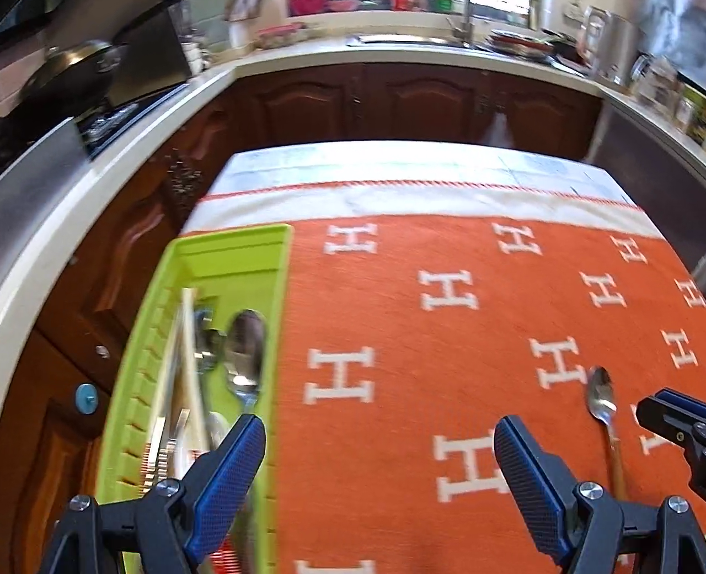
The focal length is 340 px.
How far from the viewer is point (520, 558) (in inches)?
5.40

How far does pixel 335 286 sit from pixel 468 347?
0.123 meters

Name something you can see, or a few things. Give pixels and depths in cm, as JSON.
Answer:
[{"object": "green tray", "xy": [201, 254], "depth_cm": 29.5}, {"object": "orange cloth", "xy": [433, 398], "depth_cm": 21.9}]

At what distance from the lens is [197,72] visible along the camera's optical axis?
0.726 metres

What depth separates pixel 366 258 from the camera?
315mm

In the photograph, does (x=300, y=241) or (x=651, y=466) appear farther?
(x=300, y=241)

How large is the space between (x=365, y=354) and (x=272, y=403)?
0.267 feet

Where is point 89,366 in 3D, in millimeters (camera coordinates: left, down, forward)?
(325, 83, 314)

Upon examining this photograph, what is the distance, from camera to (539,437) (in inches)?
7.53

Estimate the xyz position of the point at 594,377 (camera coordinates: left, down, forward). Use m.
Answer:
(-0.185, 0.064, 0.206)

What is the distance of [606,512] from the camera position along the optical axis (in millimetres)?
50

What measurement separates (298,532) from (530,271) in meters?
0.297

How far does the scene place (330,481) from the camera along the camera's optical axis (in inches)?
7.28

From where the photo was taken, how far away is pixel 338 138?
92.6 centimetres

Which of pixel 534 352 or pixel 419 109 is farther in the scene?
pixel 419 109

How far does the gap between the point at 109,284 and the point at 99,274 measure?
29mm

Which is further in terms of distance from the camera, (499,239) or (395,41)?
(395,41)

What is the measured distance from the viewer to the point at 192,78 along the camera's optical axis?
0.713 meters
